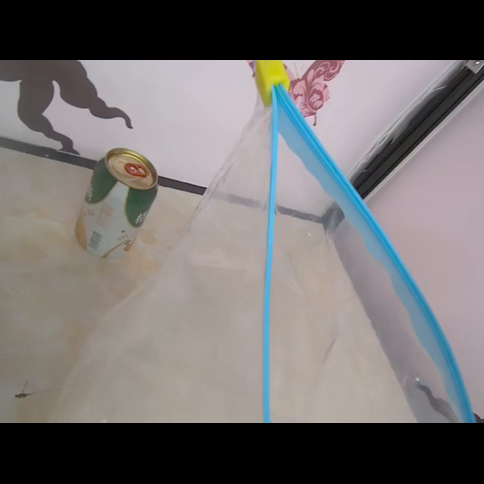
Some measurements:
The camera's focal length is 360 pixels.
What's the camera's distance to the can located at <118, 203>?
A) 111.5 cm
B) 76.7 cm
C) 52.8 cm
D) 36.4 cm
D) 36.4 cm
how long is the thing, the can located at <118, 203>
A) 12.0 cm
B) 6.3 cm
A) 12.0 cm
